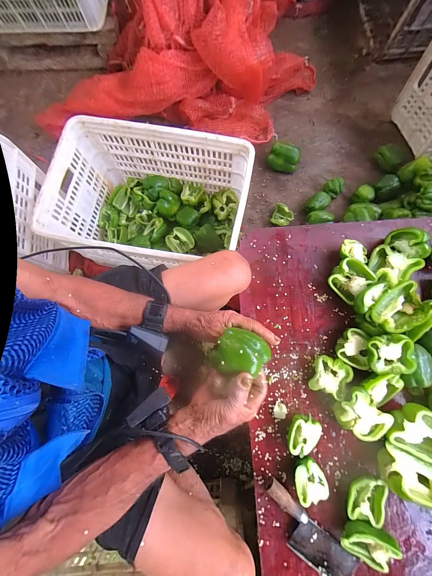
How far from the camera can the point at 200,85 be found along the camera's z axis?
1136mm

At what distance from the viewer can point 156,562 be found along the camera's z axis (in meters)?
0.358

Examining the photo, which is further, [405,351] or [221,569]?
[405,351]

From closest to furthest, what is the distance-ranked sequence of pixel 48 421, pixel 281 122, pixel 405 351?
1. pixel 48 421
2. pixel 405 351
3. pixel 281 122

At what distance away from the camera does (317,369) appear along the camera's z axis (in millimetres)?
492

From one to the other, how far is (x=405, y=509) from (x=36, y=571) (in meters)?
0.634

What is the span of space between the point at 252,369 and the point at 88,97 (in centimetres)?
132.1

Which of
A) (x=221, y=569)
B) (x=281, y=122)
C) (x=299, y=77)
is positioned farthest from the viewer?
(x=299, y=77)

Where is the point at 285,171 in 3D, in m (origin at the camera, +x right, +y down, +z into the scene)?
(0.301, -0.501, 1.004)

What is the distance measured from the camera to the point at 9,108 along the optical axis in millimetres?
1153

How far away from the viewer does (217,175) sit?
818 mm

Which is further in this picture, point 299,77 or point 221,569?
point 299,77

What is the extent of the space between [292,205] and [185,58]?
2.748 ft

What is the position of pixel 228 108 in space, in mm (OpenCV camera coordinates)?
(63, -895, 1162)

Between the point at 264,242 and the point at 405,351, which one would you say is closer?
the point at 405,351

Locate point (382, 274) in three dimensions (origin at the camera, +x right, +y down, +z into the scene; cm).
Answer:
(36.8, -2.9, 51.5)

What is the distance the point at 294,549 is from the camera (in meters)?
0.464

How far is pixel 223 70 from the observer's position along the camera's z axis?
100.4cm

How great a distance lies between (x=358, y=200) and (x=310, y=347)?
0.670 meters

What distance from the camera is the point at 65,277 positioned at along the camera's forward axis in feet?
1.286

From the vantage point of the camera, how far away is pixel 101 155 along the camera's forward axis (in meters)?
0.809

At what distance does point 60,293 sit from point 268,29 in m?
2.036

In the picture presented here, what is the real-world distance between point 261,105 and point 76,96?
889mm
